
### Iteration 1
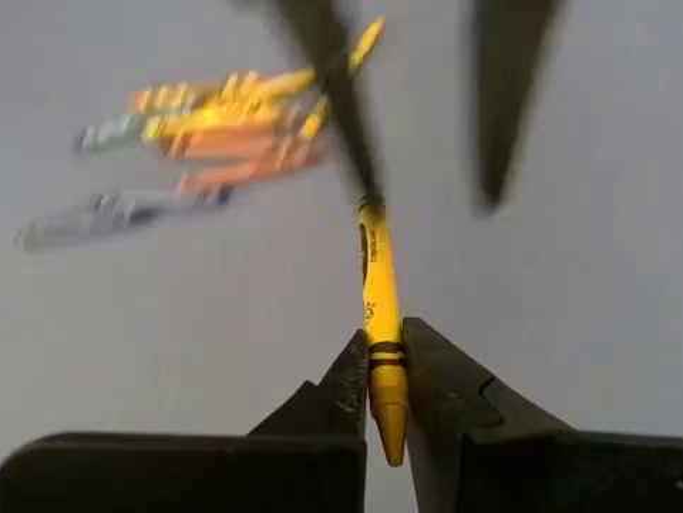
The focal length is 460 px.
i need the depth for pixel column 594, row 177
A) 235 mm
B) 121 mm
A
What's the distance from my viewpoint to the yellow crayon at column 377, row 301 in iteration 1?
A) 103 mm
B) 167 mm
A
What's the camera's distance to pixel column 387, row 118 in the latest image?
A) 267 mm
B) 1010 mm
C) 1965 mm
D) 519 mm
A

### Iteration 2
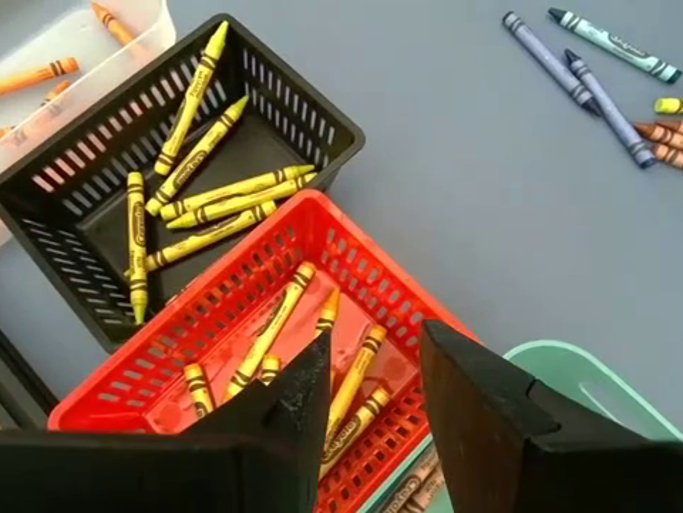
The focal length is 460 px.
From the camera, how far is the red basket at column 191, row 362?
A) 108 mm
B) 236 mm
B

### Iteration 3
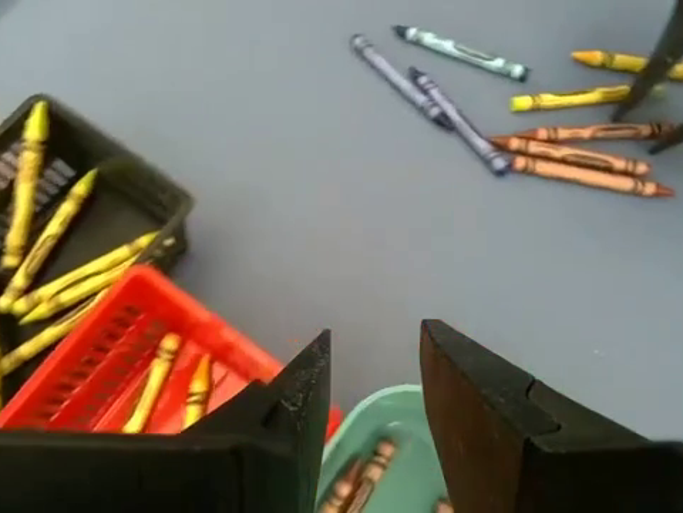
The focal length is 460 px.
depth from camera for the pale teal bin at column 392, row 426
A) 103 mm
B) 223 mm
B
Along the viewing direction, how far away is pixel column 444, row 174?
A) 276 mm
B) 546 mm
A
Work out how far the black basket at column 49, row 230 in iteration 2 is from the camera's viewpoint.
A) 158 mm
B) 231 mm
B

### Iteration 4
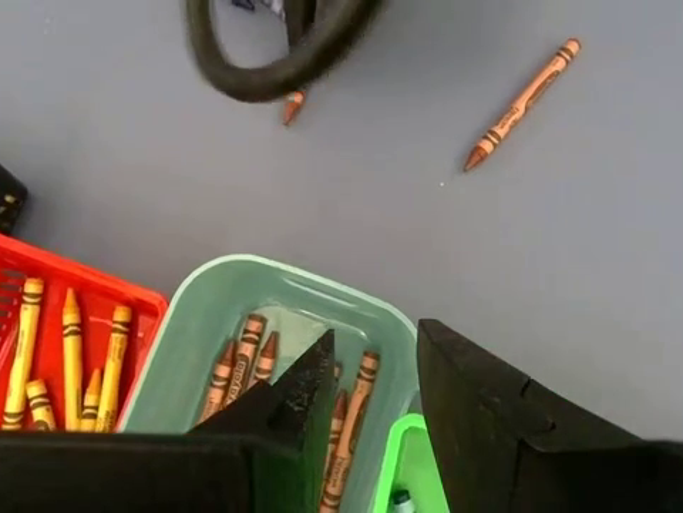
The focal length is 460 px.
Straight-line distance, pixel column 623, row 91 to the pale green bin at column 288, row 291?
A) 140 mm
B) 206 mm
B
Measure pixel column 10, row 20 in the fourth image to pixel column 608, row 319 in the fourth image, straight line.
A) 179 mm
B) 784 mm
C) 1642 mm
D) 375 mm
D
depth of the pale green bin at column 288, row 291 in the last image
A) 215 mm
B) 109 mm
A
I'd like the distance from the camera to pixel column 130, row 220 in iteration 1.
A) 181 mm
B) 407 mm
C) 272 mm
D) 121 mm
C
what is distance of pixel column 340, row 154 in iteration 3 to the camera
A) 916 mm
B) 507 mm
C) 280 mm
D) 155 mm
C
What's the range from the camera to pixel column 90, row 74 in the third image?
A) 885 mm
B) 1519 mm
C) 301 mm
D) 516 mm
C
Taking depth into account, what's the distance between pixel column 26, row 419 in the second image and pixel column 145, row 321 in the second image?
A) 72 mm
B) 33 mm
A
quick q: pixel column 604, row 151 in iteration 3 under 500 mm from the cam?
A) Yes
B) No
A
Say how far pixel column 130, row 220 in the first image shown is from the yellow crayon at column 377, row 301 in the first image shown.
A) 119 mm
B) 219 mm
B
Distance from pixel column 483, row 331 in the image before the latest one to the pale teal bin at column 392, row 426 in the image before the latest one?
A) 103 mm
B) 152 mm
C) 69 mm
C
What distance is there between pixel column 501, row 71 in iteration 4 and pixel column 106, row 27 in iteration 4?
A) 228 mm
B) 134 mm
A
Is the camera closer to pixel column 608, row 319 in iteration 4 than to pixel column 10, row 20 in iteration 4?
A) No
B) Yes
B
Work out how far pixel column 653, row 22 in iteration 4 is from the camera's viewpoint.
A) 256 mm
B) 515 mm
A
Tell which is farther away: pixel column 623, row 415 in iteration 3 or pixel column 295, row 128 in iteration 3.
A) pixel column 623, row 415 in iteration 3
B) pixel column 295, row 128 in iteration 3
B
